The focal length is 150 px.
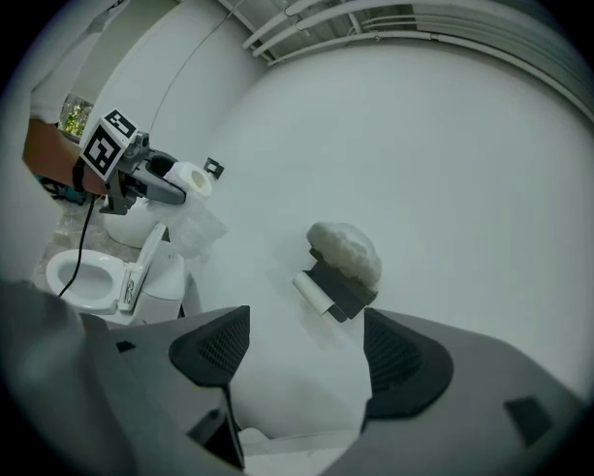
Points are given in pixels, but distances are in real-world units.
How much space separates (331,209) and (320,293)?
216mm

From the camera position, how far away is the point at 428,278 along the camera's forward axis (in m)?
0.226

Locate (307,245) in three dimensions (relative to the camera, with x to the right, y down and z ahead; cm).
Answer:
(2.9, 2.2, 40.3)

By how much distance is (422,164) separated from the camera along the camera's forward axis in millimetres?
265

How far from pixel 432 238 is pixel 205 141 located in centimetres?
237.9

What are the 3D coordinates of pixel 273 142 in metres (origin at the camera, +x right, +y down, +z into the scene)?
(-0.114, -0.463, 0.629)

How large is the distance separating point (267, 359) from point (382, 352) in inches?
19.21

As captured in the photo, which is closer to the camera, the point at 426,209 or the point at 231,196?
the point at 426,209

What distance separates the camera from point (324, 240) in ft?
0.836

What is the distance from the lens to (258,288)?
474 mm

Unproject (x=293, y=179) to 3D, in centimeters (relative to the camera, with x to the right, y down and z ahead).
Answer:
(-1.4, -20.2, 48.9)

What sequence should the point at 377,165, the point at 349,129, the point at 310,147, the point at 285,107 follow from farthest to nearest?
the point at 285,107
the point at 310,147
the point at 349,129
the point at 377,165

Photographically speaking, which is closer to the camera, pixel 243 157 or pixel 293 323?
pixel 293 323

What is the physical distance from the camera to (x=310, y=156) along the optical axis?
1.532 feet

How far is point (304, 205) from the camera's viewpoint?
1.432 ft

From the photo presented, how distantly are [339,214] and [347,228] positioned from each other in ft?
0.308

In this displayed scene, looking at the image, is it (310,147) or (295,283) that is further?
(310,147)

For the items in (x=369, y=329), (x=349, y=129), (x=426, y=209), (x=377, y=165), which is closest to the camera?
(x=369, y=329)

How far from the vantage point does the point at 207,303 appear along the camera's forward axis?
2.132 feet

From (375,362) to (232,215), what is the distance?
72.9cm

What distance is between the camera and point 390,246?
0.930 feet

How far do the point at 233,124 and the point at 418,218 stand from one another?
166.1cm

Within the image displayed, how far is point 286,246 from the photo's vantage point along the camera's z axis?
44.4 cm
